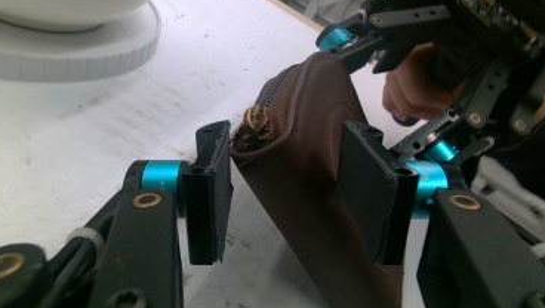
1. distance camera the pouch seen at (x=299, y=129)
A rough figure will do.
about 99 millimeters
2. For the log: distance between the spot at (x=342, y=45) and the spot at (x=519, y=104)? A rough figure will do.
about 87 millimeters
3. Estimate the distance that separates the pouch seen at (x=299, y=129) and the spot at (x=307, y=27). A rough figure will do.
about 389 millimeters
